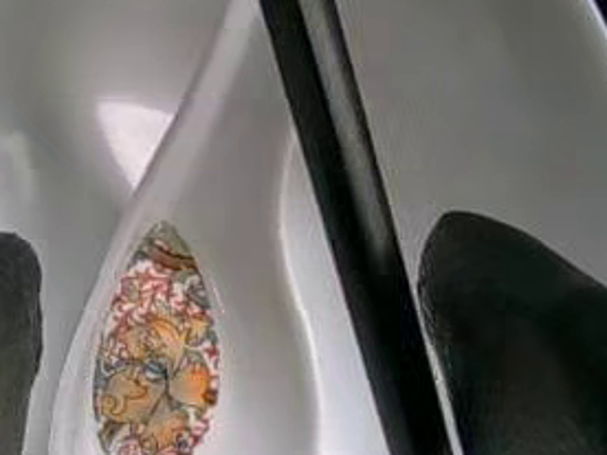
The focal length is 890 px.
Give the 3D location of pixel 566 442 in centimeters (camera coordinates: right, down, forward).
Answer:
(2.0, 1.7, 7.6)

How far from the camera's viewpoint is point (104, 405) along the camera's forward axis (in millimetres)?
141

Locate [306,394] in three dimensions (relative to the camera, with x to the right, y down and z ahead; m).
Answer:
(0.000, 0.030, 0.164)

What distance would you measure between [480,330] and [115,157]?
0.229 feet

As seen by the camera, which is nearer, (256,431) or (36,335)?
(36,335)

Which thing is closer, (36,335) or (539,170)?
(36,335)

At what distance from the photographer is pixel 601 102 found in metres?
0.149

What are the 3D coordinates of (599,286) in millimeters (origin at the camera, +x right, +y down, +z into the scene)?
(26, 5, 86)

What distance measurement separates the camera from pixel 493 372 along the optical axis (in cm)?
8.9

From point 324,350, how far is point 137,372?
1.45 inches

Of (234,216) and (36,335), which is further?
(234,216)

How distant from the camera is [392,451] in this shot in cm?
9.8

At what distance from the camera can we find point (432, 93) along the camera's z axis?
0.157m

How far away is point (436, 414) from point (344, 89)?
0.035m

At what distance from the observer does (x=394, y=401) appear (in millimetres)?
96

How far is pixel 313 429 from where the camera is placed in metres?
0.164

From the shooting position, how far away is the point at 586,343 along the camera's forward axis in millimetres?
76

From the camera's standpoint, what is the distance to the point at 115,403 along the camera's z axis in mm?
143

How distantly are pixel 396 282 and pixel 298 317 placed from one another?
6.9 centimetres

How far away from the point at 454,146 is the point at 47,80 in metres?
0.072
